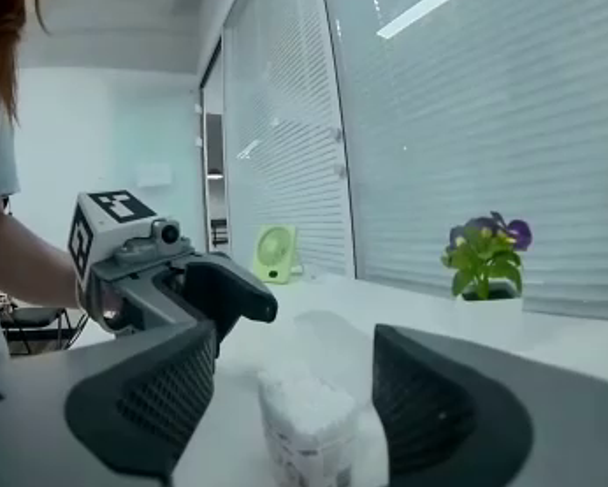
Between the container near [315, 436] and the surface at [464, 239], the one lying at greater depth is the surface at [464, 239].
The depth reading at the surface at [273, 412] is 14.4 cm.
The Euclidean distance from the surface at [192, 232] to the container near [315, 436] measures 248.3 cm.
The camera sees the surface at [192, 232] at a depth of 236.5 cm.
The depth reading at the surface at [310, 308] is 49.3 cm.
